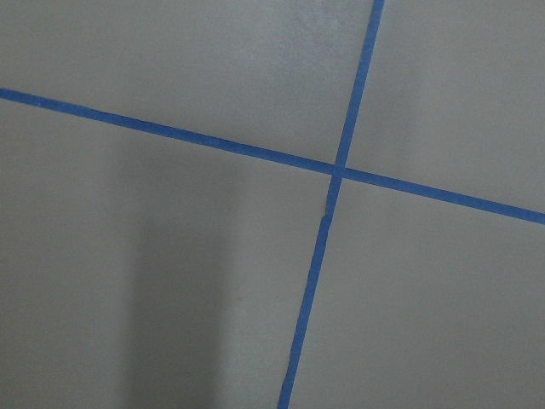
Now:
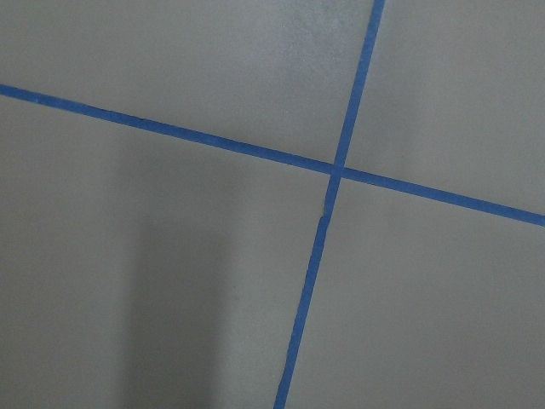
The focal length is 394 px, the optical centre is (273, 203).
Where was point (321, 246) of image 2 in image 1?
[323, 246]
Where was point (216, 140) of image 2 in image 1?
[217, 141]
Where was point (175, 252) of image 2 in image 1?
[178, 254]
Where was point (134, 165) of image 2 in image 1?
[135, 168]
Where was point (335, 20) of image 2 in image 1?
[335, 20]
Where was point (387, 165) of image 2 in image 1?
[387, 165]
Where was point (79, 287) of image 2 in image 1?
[82, 290]
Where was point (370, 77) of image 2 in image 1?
[370, 78]
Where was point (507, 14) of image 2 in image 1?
[507, 13]
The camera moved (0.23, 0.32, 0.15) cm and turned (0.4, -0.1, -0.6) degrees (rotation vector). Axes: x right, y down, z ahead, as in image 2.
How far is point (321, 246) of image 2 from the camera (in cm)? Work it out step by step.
Match in image 1: (323, 246)
Lens distortion: small
Without the rotation = (323, 246) rotated by (-0.4, 0.1, 0.6) degrees = (323, 249)
Shift in y = 249 - 246 = 3 px, too small to triangulate
Depth by eye: about 37.0 cm
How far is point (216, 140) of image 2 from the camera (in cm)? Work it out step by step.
Match in image 1: (217, 141)
Lens distortion: small
Without the rotation = (217, 141) rotated by (-0.4, 0.1, 0.6) degrees = (218, 143)
Shift in y = 143 - 140 = 3 px, too small to triangulate
Depth by eye: about 36.7 cm
